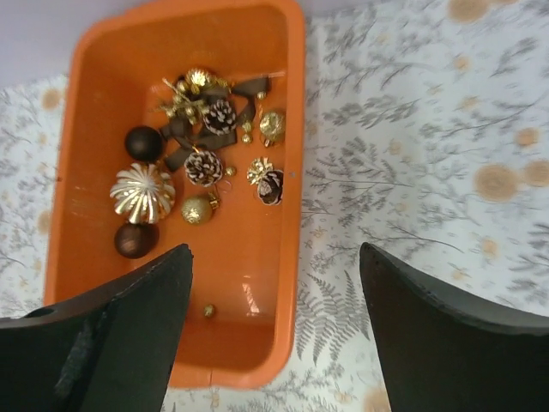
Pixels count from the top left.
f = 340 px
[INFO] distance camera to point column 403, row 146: 37.7 cm
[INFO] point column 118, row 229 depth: 42.6 cm
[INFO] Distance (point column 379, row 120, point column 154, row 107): 30.6 cm
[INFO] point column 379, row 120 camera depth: 38.8 cm
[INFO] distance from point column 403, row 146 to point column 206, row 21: 25.6 cm
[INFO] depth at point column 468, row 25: 37.2 cm
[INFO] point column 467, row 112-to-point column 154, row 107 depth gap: 11.0 cm
